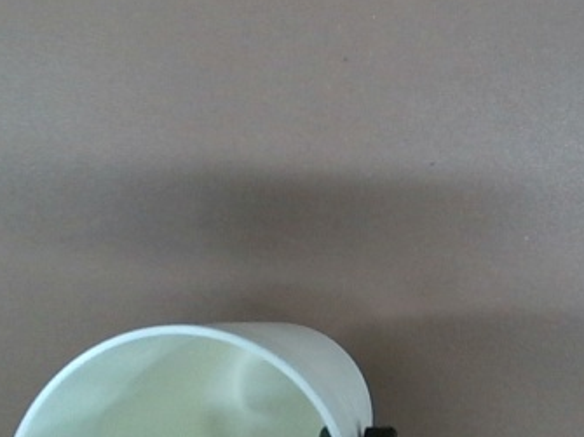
Tell me if the spot at (255, 232) is nearer to the camera than 100 mm. Return a boolean. -> False
Say the depth of the spot at (25, 13). Measure in mm. Roughly is fine. -> 273 mm
How far away does the spot at (72, 127) sit from the point where this was shot? Measure in mm. Roughly is fine. -> 270 mm
Judging by depth only, is the spot at (541, 127) nearer to the viewer than the spot at (32, 390)? Return a boolean. -> True
Tell me the distance from the viewpoint to the spot at (162, 241). Measure in mm. Roughly is fine. -> 263 mm
Could you tell me how far apart the spot at (255, 232) and the spot at (72, 127) really are? Measure in mm. Roughly is fine. -> 81 mm
